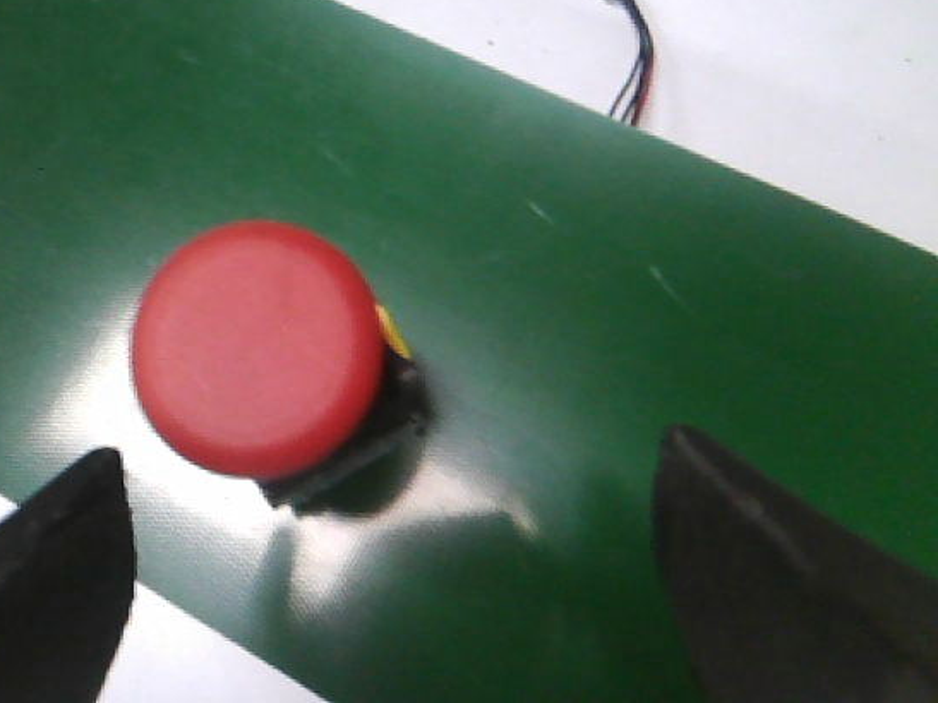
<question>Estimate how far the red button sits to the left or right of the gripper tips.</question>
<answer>0.8 in left</answer>
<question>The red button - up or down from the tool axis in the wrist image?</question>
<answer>Up</answer>
